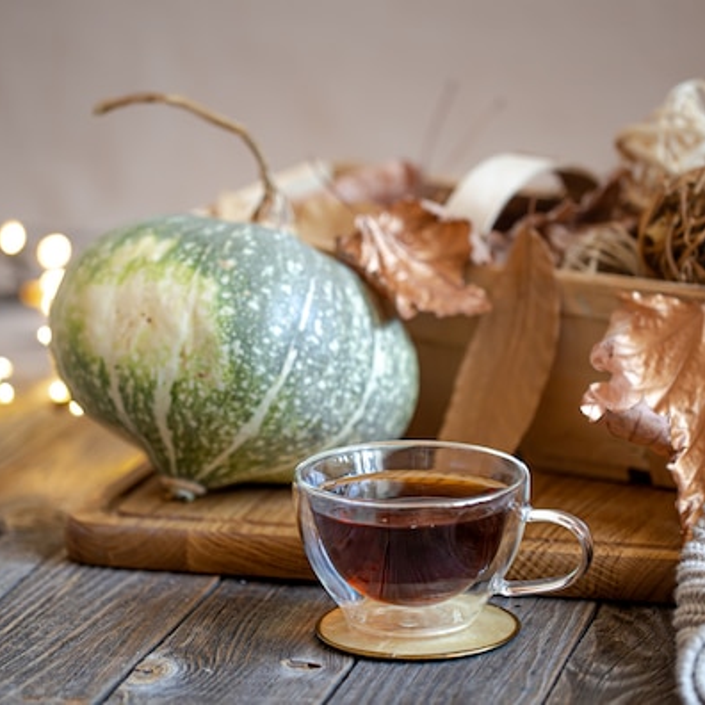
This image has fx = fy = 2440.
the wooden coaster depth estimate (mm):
1020
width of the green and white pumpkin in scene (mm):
178
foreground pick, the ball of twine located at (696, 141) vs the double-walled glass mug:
double-walled glass mug
